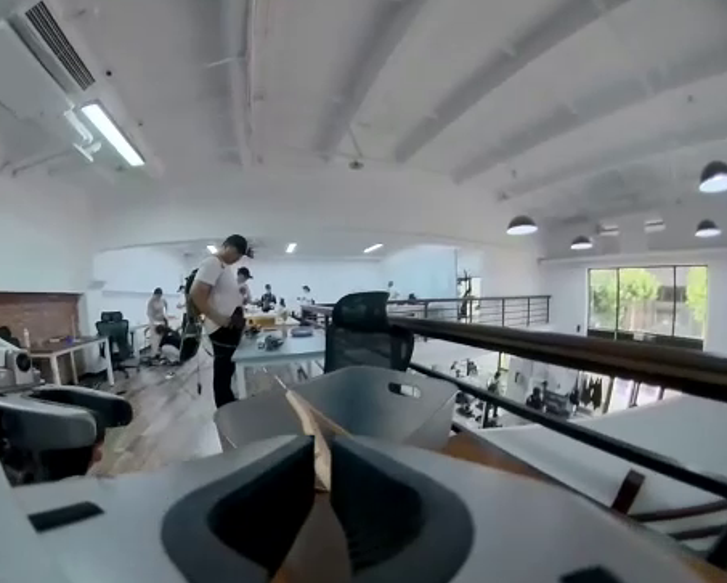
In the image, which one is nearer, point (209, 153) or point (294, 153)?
point (209, 153)

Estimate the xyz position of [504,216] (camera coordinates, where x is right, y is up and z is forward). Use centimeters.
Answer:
(346.6, 185.6, 559.3)

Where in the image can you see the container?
[371,397]

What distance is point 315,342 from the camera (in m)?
1.984

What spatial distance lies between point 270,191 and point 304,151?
0.841m

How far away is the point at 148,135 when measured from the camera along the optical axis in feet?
6.910

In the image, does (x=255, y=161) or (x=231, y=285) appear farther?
(x=255, y=161)

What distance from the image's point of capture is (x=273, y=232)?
368.3 centimetres

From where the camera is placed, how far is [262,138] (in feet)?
10.029

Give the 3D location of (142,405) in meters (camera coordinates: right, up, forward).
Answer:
(-2.462, -1.264, 1.848)

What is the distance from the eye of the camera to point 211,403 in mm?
2197

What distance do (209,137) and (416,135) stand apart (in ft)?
10.249

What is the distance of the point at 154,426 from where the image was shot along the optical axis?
153.0cm

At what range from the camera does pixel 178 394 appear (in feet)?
7.570

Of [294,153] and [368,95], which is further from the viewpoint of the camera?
[294,153]

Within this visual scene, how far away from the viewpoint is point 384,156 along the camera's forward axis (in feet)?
14.043

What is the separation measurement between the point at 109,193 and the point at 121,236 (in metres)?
0.806

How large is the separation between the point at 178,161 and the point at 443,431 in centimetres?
442.2

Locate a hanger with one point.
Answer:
(300, 418)
